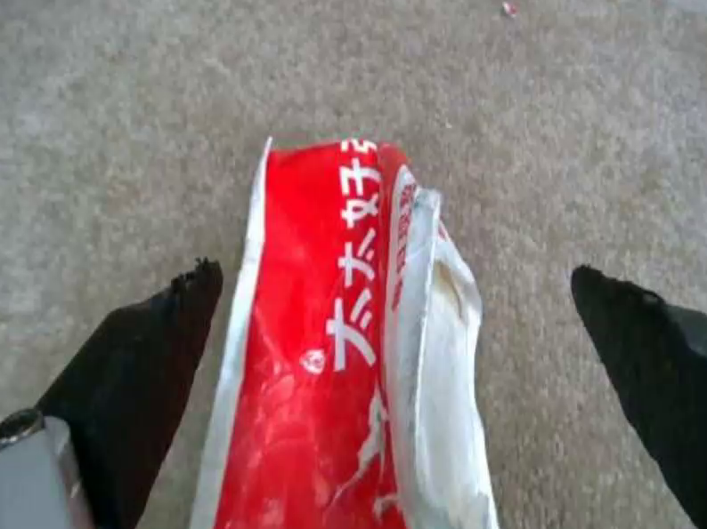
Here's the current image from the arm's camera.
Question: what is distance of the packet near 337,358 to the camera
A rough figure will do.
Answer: 15 cm.

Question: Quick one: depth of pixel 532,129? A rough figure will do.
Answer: 24 cm.

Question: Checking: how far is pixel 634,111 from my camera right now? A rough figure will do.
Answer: 26 cm.

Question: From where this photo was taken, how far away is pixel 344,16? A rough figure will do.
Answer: 26 cm.

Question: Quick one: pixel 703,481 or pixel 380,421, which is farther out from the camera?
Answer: Pixel 380,421.

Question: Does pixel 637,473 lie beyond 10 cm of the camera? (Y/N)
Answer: Y.

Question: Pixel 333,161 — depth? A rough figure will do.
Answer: 18 cm.

